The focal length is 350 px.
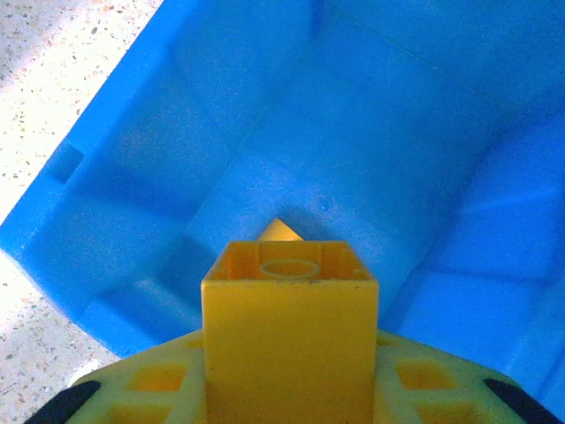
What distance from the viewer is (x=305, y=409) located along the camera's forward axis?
0.065 m

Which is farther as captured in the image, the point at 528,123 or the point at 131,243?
the point at 528,123

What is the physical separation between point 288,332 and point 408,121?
0.183 metres

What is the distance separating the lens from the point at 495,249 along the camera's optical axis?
0.438ft

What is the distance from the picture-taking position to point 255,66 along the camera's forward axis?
16.7 cm

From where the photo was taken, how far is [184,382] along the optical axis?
6.3cm

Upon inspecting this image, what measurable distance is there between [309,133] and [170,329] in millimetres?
135

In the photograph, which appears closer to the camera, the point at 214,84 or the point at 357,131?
the point at 214,84

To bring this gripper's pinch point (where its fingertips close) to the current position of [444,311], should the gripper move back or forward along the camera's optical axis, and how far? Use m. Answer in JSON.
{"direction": "forward", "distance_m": 0.046}

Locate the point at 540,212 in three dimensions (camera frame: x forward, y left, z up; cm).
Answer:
(12.2, -9.2, 0.1)

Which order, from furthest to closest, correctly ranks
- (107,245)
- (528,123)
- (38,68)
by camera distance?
(38,68), (528,123), (107,245)

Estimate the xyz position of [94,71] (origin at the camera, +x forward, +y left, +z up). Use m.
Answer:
(0.229, 0.127, 0.097)

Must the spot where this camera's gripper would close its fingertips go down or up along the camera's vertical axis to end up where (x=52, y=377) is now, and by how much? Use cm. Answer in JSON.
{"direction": "down", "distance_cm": 6.4}

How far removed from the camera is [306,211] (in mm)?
208

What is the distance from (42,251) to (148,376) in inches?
2.65

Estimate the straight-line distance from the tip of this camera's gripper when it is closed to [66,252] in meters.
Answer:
0.085

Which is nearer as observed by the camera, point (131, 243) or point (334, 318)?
point (334, 318)

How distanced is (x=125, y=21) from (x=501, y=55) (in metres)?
0.231

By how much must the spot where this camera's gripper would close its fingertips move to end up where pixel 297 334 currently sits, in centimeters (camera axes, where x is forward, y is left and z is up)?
(-3.1, -0.1, 1.3)

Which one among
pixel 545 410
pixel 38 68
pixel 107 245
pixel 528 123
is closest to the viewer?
pixel 545 410

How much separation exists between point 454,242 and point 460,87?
10.0 centimetres

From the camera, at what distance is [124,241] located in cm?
15.2

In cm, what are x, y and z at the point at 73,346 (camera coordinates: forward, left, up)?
(21.0, 12.9, -8.0)

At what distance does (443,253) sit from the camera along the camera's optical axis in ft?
0.581

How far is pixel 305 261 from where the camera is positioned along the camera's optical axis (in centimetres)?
8.0

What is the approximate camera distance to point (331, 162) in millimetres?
210

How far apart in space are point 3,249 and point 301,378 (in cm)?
9.7
